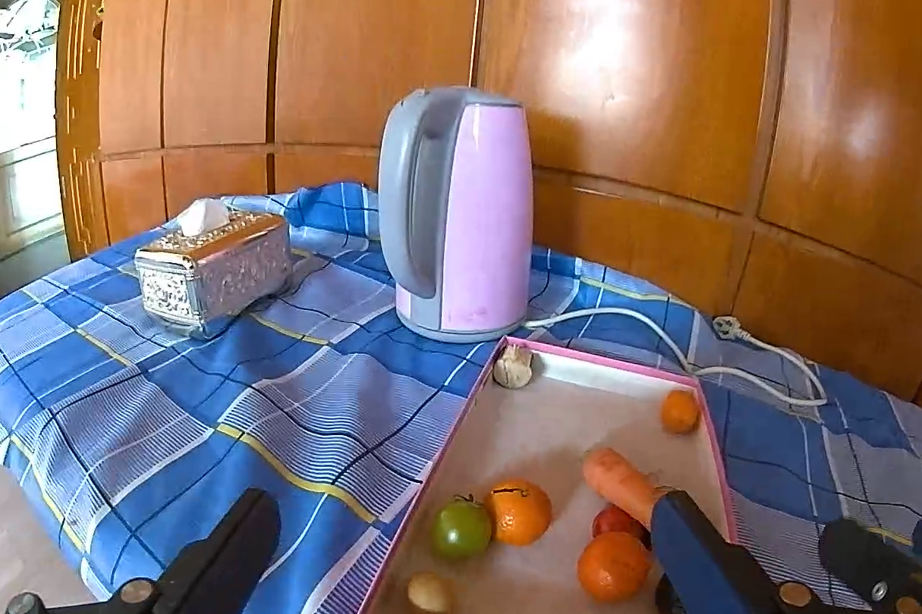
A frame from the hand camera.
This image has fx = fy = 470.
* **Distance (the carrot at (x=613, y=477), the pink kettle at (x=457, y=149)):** 29.1cm.
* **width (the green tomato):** 3.2cm.
